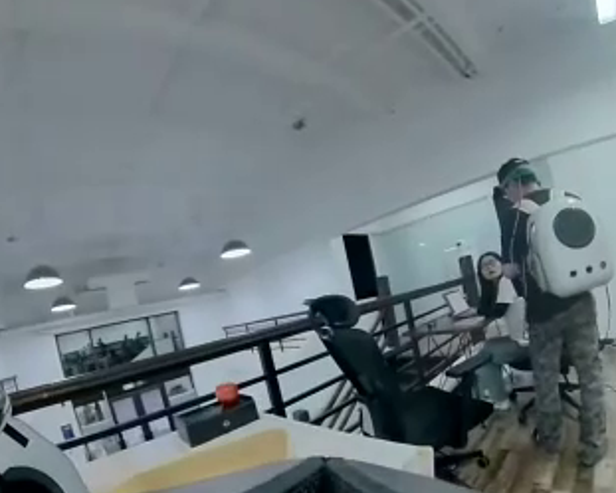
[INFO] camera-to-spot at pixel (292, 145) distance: 4.88 m
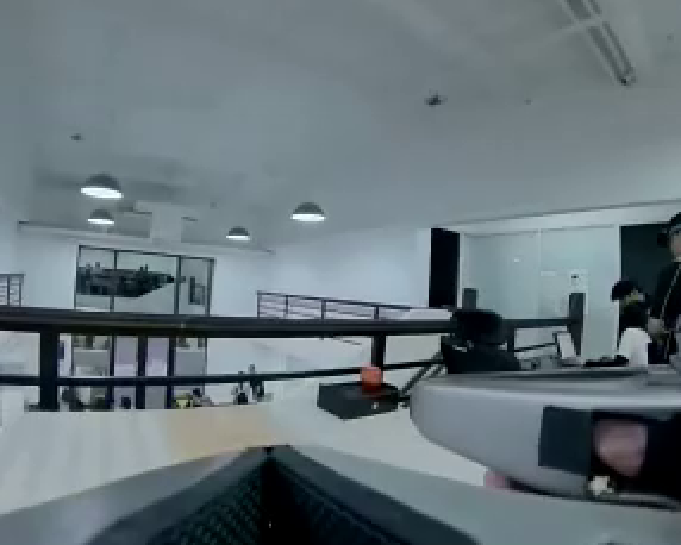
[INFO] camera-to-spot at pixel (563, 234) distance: 5.56 m
